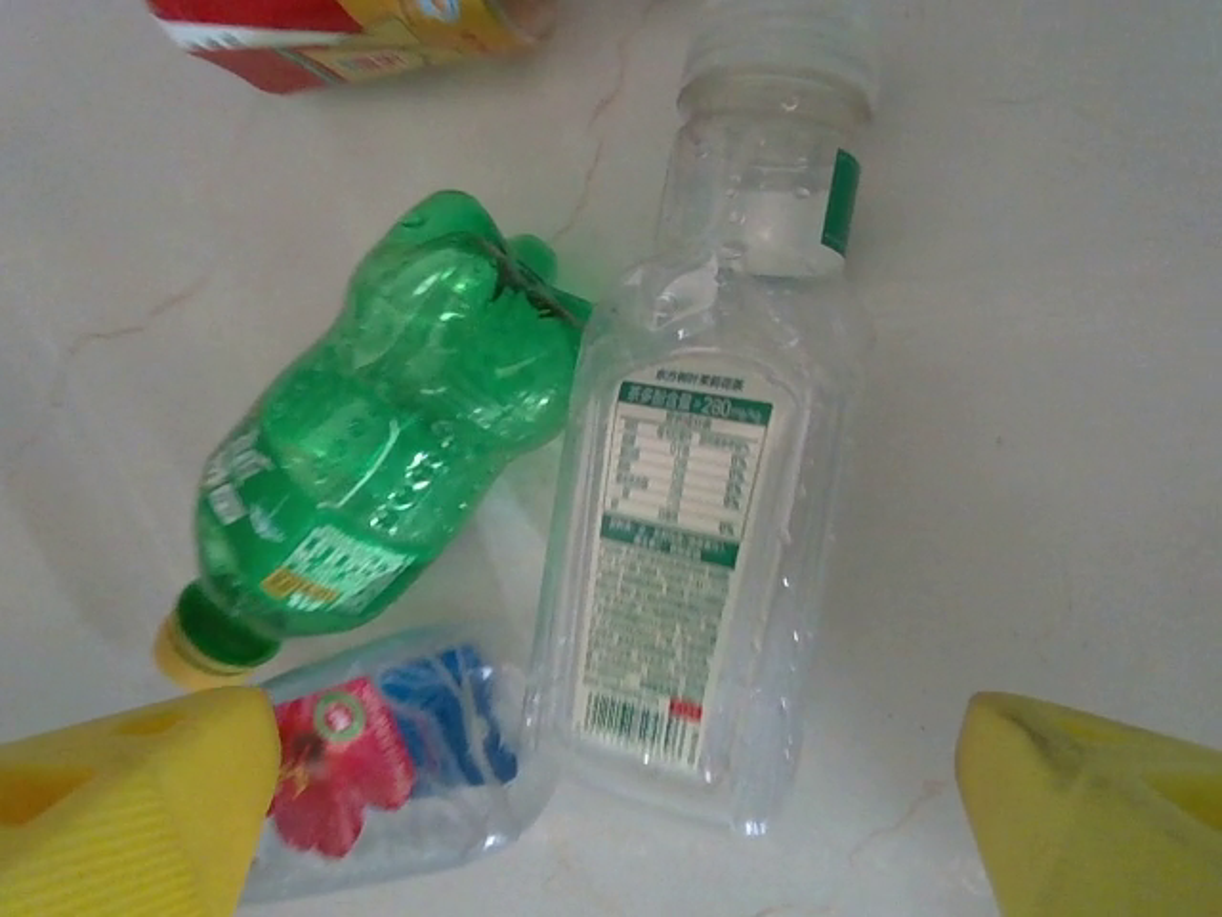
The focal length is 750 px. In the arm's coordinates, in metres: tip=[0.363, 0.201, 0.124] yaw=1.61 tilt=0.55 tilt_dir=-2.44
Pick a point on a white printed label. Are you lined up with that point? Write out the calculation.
White printed label: pixel (678, 516)
Spot straight below the gripper: (704, 634)
Gap right in the image ≈ -0.005 m
Gap up in the image ≈ 0.021 m
Image right, in the arm's axes = (cos(yaw), sin(yaw)) = (cos(1.61), sin(1.61)) = (-0.039, 0.999)
Image up, in the arm's axes = (-sin(yaw), cos(yaw)) = (-0.999, -0.039)
Move = gap right * image right + gap up * image up = -0.005 * (-0.039, 0.999) + 0.021 * (-0.999, -0.039) = (-0.021, -0.006) m
New position = tip + move = (0.363, 0.201) + (-0.021, -0.006) = (0.342, 0.195) m
Distance to move = sqrt((-0.021)^2 + (-0.006)^2) = 0.022 m
Lined up (within 0.02 m)? 0.022 >= 0.02, so no
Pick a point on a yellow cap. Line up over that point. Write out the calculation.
Yellow cap: pixel (188, 652)
Spot straight below the gripper: (704, 634)
Gap right in the image ≈ -0.151 m
Gap up in the image ≈ -0.026 m
Image right, in the arm's axes = (cos(yaw), sin(yaw)) = (cos(1.61), sin(1.61)) = (-0.039, 0.999)
Image up, in the arm's axes = (-sin(yaw), cos(yaw)) = (-0.999, -0.039)
Move = gap right * image right + gap up * image up = -0.151 * (-0.039, 0.999) + (-0.026) * (-0.999, -0.039) = (0.032, -0.150) m
New position = tip + move = (0.363, 0.201) + (0.032, -0.150) = (0.395, 0.051) m
Distance to move = sqrt(0.032^2 + (-0.150)^2) = 0.153 m
Already lined up (within 0.02 m)? 0.153 >= 0.02, so no
